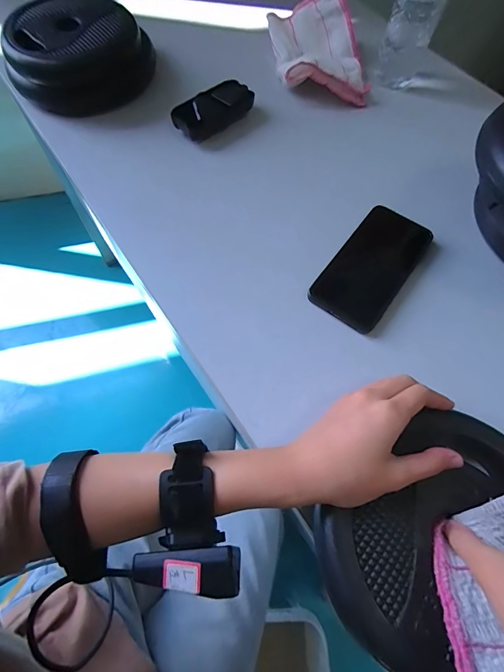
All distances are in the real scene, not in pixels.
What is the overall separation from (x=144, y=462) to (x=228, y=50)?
689mm

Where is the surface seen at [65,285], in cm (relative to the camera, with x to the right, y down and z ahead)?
(-64.1, -17.6, 123.0)

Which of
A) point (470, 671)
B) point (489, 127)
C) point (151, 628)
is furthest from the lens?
point (151, 628)

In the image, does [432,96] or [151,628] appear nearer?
[151,628]

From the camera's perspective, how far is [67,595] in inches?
15.79

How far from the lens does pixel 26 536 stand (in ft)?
0.765

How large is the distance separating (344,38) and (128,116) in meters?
0.341

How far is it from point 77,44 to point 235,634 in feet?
2.416

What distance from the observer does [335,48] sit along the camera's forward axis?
527 millimetres

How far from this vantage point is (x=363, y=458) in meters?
0.248

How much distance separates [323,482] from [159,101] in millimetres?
512

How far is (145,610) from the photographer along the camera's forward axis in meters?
0.483

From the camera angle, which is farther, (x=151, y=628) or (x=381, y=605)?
(x=151, y=628)

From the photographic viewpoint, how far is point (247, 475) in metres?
0.249

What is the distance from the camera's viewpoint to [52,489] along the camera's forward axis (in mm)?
241

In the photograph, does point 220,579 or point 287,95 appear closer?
point 220,579

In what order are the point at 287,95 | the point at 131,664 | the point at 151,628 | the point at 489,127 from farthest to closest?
the point at 287,95 → the point at 151,628 → the point at 131,664 → the point at 489,127

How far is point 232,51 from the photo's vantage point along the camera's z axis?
0.614 m

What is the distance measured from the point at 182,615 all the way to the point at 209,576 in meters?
0.283

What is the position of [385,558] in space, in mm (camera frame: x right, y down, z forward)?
(89, 148, 252)

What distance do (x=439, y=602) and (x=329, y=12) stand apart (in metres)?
0.698

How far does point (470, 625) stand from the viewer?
0.764ft

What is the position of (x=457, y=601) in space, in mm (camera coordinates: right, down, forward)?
(128, 165, 238)
